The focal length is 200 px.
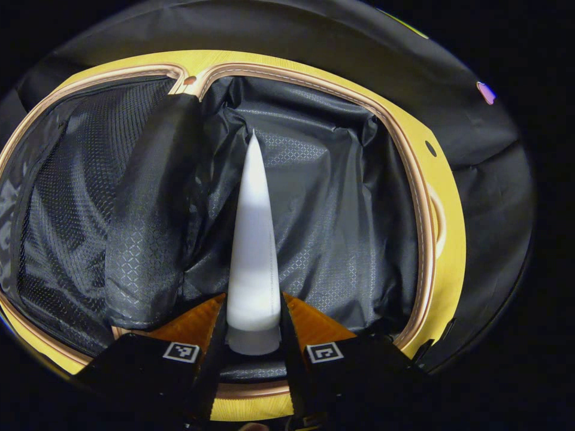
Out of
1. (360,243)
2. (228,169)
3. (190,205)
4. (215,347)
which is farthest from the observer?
(360,243)

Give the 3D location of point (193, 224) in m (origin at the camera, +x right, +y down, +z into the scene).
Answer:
(-0.068, 0.008, 0.125)

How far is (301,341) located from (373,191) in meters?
0.184

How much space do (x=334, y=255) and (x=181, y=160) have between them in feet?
0.512

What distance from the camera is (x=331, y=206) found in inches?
7.31

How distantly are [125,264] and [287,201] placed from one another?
139mm

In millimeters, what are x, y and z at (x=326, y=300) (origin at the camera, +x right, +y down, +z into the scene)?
(39, 90, 161)

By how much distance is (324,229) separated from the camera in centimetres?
17.7

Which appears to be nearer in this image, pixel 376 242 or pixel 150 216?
pixel 150 216

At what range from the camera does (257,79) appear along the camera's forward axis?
13.9 cm

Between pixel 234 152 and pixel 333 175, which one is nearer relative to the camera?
pixel 234 152

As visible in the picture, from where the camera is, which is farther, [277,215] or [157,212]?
[277,215]

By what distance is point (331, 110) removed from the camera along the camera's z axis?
0.589 feet

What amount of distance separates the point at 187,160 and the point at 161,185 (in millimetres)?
32

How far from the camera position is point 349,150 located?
20.8 centimetres

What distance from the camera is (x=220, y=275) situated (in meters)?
0.134

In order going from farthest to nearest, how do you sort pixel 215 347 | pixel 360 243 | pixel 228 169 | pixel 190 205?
pixel 360 243 > pixel 228 169 > pixel 190 205 > pixel 215 347

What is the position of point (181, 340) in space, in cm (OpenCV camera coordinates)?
(-4.7, 6.9, 6.1)

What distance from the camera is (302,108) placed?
177 millimetres

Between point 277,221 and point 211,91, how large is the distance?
148 mm

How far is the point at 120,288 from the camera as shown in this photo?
60mm

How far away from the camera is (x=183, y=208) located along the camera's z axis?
10.8 cm

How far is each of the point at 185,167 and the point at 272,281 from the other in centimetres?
10.2
